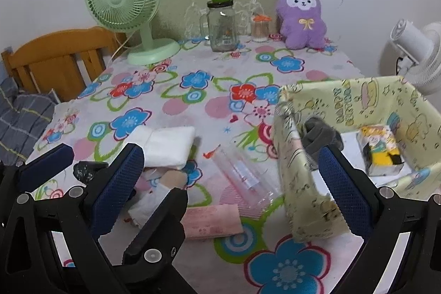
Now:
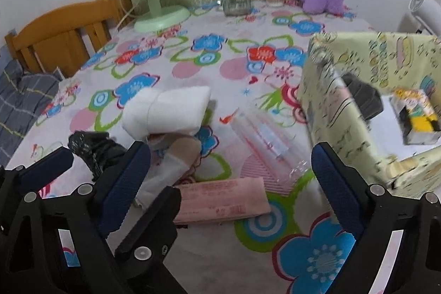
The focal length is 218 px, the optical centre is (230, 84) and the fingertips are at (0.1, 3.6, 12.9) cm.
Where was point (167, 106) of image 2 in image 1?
[158, 144]
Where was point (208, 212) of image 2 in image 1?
[193, 231]
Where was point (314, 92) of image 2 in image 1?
[280, 136]
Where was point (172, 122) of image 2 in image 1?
[162, 158]
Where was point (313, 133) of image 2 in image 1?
[280, 169]
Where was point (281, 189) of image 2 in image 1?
[252, 214]
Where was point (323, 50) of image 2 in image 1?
[286, 105]
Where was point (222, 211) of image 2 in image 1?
[203, 230]
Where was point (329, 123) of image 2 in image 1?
[287, 165]
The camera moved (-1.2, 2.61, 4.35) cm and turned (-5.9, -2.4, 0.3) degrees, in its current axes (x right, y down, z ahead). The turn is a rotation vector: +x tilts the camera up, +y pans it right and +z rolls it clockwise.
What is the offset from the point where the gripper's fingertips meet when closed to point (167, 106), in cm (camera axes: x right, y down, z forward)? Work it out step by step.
Match in image 1: (158, 144)
Lens distortion: too large to triangulate
Depth ≈ 21.2 cm
Right of the camera ≈ -6.3 cm
Down from the camera ≈ 2.1 cm
Offset = (right, down, depth) - fingertips = (-6.3, 2.1, 21.2) - (0.1, 3.6, 12.9) = (-6.4, -1.5, 8.3) cm
Would closing now pinch that exact spot? no
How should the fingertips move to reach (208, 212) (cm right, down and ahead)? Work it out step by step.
Match in image 1: (193, 231)
Lens distortion: too large to triangulate
Depth ≈ 16.0 cm
Right of the camera ≈ -1.8 cm
Down from the camera ≈ 10.7 cm
Offset = (right, down, depth) - fingertips = (-1.8, 10.7, 16.0) - (0.1, 3.6, 12.9) = (-1.9, 7.1, 3.1) cm
Would closing now pinch that exact spot? no
